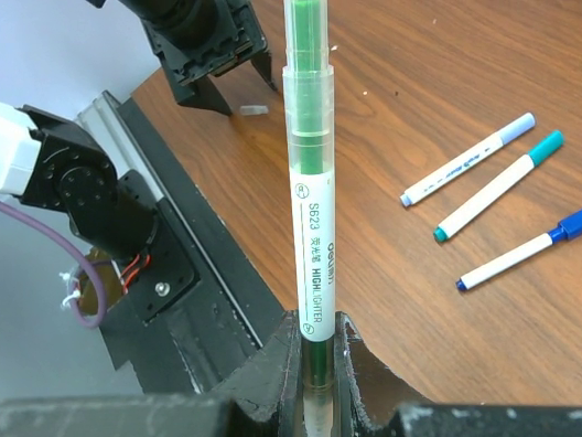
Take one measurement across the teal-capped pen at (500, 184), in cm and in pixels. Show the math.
Actual size ≈ 12.2 cm
Endpoints: (436, 237), (561, 134)
Apparent size = √((561 - 436)² + (237 - 134)²) = 162 px
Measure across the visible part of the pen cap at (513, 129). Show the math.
Actual size ≈ 3.0 cm
Endpoints: (501, 138), (533, 117)
Apparent size = √((533 - 501)² + (138 - 117)²) = 38 px
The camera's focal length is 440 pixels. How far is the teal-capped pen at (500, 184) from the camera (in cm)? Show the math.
Distance = focal length · actual size / apparent size = 440 · 12.2 / 162 = 33.1 cm
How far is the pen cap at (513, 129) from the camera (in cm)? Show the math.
Distance = focal length · actual size / apparent size = 440 · 3.0 / 38 = 34.7 cm
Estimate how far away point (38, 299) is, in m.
0.492
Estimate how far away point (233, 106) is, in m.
0.507
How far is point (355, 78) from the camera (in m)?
0.449
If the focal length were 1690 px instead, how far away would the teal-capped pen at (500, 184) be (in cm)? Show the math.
Distance = focal length · actual size / apparent size = 1690 · 12.2 / 162 = 127.3 cm
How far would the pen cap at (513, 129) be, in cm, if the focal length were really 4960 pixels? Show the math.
Distance = focal length · actual size / apparent size = 4960 · 3.0 / 38 = 391.6 cm
